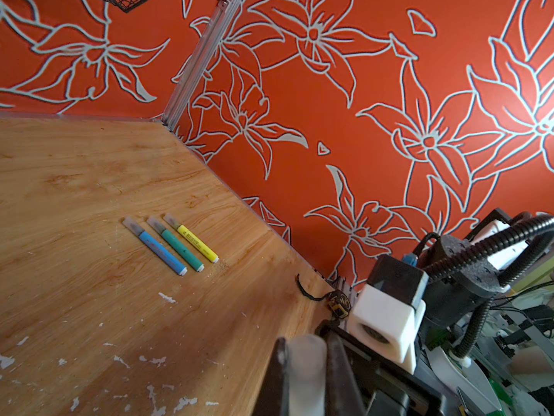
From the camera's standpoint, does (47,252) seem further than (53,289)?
Yes

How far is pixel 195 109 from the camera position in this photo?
85.2 cm

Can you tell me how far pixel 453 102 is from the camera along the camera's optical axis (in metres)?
0.600

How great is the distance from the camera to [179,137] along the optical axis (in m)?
0.898

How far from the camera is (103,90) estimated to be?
0.644m

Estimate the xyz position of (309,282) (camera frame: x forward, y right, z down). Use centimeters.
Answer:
(69.8, 9.1, 18.7)

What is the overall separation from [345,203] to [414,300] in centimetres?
63.7

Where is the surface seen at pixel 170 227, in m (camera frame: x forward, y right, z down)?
(0.544, -0.208, 0.036)

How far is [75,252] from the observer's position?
1.323 ft

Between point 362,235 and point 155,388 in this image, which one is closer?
point 155,388

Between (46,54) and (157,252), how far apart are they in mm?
394

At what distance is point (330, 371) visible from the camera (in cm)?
7.4

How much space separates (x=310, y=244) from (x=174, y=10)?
2.243 ft

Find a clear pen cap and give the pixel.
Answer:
(304, 384)

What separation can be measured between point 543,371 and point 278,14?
165.4 centimetres

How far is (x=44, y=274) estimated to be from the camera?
36.2cm

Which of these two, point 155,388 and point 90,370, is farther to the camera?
point 155,388

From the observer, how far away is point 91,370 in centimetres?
32.1
